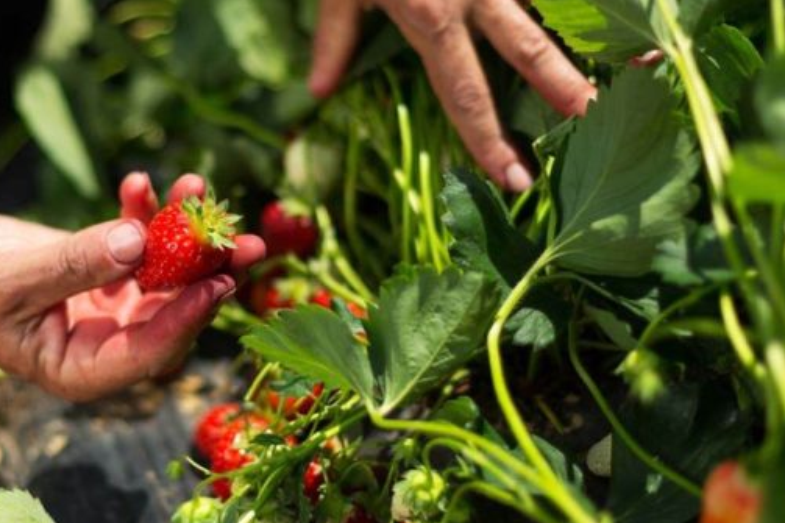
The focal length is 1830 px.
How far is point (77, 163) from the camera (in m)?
0.921
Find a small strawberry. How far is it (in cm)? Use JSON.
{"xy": [728, 519], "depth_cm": 50.8}
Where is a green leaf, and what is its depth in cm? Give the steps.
Pixel: (625, 178)
Endpoints: (598, 272), (653, 75)
Size in pixels = sqrt((653 - 598)^2 + (272 - 75)^2) = 205 px
Physical size: about 7.0 cm
Depth = focal length * physical size / size in pixels = 1830 * 7.0 / 205 = 62.5 cm
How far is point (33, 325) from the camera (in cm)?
73.9
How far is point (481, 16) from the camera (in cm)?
75.7
